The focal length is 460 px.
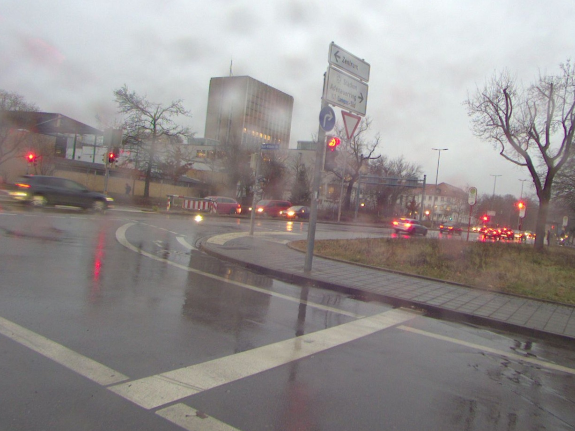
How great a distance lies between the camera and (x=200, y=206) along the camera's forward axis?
3177 centimetres

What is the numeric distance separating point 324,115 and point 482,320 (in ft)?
18.7

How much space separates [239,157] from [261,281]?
61044 mm

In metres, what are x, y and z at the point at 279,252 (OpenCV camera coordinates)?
(-0.22, 1.08, 13.92)

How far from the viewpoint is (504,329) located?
7.55 m

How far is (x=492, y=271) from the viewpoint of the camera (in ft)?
39.9

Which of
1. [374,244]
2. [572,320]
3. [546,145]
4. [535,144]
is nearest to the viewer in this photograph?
[572,320]

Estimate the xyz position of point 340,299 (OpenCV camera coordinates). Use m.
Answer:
(1.00, 1.51, 8.54)

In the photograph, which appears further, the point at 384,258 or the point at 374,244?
the point at 374,244

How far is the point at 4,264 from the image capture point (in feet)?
26.7

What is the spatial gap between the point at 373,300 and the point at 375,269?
3319mm

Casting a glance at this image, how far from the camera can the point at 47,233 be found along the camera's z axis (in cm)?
1306

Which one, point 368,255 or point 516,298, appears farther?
point 368,255

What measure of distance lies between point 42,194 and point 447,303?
19245mm

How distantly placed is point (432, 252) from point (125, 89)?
146ft

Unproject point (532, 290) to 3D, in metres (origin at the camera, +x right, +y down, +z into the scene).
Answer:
(5.80, 1.71, 10.45)

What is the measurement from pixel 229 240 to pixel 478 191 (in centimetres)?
2008

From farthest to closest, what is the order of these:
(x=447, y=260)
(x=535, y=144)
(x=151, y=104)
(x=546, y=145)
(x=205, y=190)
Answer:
(x=205, y=190), (x=151, y=104), (x=546, y=145), (x=535, y=144), (x=447, y=260)

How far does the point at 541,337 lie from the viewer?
719 centimetres

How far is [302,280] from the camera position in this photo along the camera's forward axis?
1018 centimetres

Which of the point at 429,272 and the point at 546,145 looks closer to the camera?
the point at 429,272

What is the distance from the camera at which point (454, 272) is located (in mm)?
12559

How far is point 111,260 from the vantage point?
10.0 m
